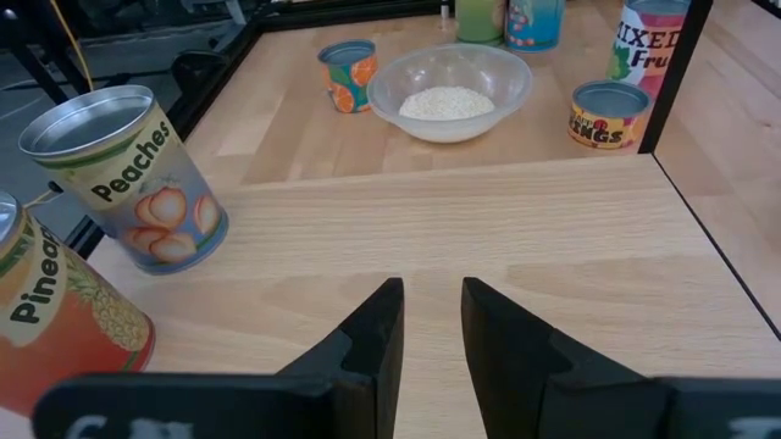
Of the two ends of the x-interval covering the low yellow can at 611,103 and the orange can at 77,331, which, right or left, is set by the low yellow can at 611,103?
right
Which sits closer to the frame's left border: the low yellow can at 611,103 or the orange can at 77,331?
the orange can
